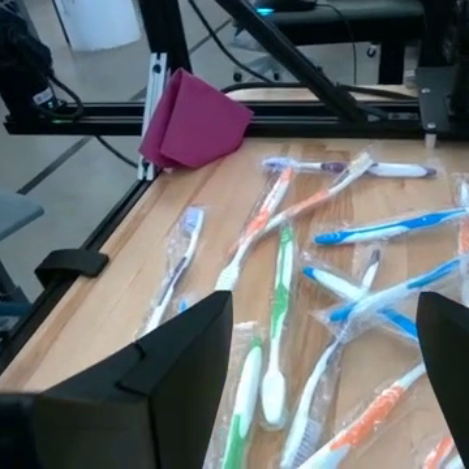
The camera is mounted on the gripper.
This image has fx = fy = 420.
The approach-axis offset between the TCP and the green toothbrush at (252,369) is 12.4 centimeters.
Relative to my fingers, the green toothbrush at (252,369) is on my left.
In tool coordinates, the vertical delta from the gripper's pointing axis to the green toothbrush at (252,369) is 11.6 centimeters down.
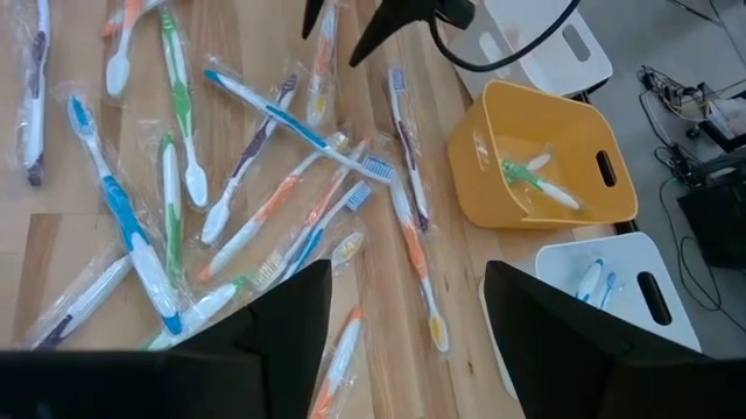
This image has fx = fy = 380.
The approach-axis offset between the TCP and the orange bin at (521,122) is 36.2 centimeters.
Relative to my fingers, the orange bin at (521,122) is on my right.
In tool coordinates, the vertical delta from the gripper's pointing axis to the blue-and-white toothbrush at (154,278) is 6.8 centimeters down.
